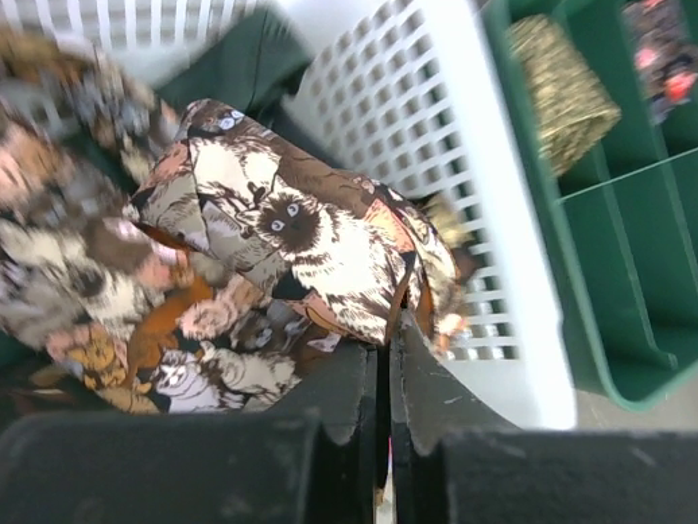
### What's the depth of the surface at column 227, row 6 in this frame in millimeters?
229 mm

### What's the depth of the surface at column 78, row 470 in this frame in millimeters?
33 mm

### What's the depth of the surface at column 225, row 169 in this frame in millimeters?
120 mm

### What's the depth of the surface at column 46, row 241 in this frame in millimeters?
192 mm

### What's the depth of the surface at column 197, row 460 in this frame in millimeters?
33 mm

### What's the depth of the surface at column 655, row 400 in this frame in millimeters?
266 mm

